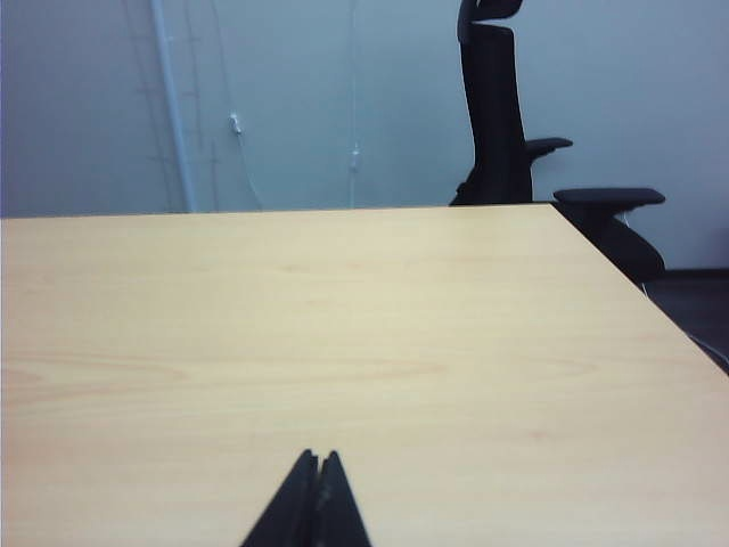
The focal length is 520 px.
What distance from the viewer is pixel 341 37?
1668 mm

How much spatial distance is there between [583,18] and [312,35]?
862 mm

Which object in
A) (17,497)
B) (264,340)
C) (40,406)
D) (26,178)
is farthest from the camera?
(26,178)

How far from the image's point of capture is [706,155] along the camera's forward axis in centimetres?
183.3

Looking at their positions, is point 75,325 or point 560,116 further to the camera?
point 560,116

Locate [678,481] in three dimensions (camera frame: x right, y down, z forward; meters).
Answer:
(0.170, 0.116, 0.288)

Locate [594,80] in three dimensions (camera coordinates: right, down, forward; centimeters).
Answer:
(74.0, -63.5, 172.7)

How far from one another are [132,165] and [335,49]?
2.685 ft

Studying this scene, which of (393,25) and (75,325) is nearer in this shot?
(75,325)

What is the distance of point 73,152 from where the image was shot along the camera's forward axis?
181.4cm

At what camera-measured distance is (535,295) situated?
0.483 m

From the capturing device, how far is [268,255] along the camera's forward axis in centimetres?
58.5

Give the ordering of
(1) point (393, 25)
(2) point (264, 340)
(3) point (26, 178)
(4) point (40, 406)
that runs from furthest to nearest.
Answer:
(3) point (26, 178) → (1) point (393, 25) → (2) point (264, 340) → (4) point (40, 406)

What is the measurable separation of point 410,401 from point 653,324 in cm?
22.7

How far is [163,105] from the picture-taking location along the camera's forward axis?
1753mm

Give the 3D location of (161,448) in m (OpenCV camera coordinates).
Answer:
(-0.130, 0.110, 0.324)

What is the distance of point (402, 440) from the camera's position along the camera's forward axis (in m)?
0.323

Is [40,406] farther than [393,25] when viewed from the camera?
No

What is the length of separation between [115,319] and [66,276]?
13.1cm

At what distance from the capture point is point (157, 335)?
0.440 meters

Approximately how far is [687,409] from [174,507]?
322 mm

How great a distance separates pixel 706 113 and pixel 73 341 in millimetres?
2023

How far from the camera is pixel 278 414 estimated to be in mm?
349
